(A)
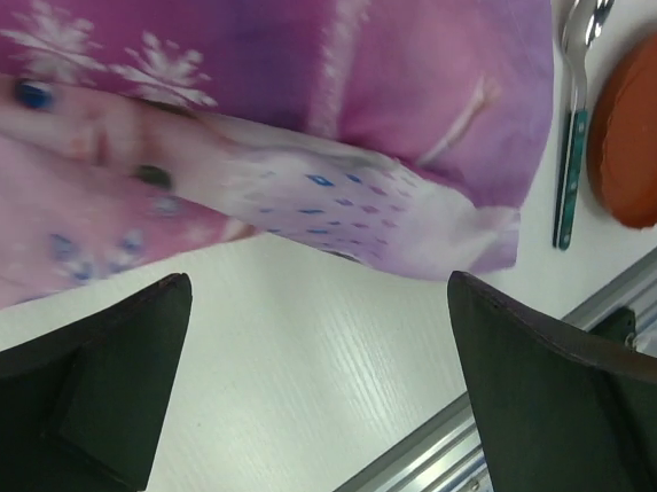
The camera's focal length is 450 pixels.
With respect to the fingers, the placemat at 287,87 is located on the left.
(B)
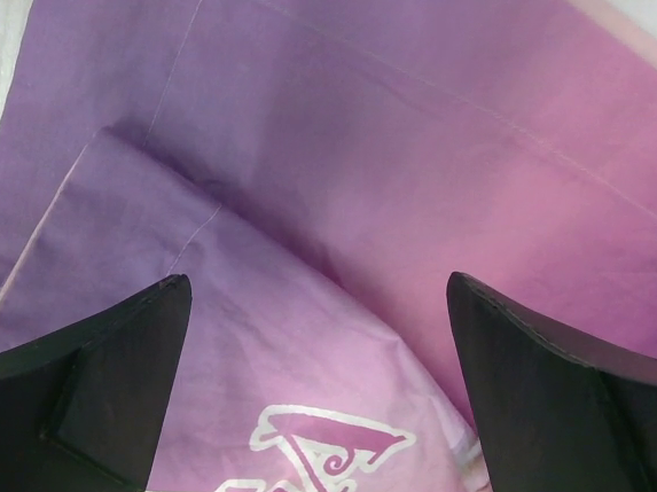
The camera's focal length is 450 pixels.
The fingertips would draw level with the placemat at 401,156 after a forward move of 5 cm.
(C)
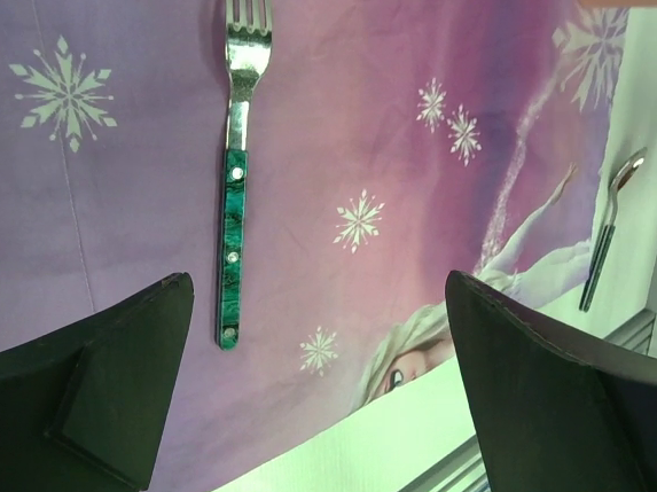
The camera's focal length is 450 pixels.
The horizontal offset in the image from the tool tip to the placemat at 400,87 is 5 cm right.
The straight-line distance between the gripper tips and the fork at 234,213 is 10 cm.
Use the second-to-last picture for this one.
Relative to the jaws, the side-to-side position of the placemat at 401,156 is 3 cm right.
